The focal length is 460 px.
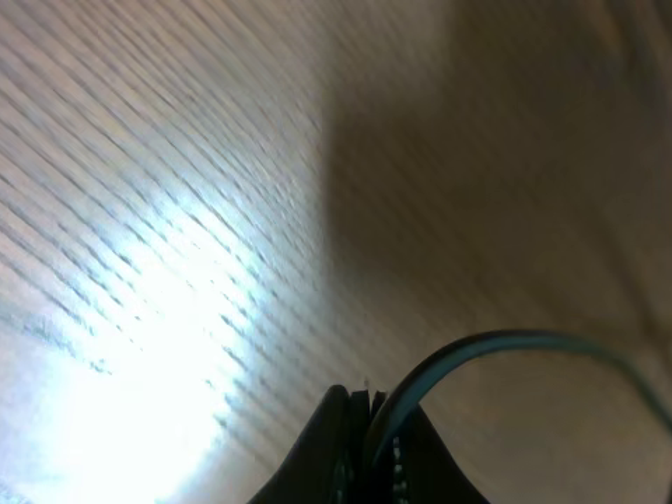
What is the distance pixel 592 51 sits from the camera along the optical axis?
0.440 feet

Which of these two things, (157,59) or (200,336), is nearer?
(157,59)

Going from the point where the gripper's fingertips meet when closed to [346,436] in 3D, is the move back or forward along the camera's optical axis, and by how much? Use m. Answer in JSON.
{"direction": "back", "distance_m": 0.020}

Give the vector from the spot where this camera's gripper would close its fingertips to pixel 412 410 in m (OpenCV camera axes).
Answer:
(0.007, -0.006, -0.016)

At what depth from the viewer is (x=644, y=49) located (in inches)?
5.29

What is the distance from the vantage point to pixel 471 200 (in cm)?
14.6

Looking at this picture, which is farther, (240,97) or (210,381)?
(210,381)

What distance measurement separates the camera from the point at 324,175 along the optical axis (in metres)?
0.143

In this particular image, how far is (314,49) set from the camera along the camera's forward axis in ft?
0.436

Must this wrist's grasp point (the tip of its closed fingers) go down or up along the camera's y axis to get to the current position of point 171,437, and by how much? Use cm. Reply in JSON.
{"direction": "down", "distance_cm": 3.2}

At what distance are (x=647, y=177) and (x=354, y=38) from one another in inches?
4.20

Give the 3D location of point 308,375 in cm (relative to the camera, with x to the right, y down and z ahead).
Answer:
(-0.9, 4.3, 16.1)

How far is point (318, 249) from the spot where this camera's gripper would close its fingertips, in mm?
65

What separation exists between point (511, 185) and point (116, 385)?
0.487 ft

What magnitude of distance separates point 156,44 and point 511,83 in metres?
0.105

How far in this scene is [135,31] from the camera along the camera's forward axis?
0.430 feet

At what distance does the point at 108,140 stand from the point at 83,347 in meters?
0.069

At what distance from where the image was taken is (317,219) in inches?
5.75

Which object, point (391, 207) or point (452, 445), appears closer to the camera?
point (391, 207)

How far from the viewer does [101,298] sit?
151 mm

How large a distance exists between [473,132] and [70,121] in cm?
12.0

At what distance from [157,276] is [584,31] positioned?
0.504 ft

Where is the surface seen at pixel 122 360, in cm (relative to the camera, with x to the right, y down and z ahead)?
(-7.1, 3.6, 15.7)

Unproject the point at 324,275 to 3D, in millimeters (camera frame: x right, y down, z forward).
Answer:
(-4, 8, 151)

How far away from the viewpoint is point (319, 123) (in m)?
0.138
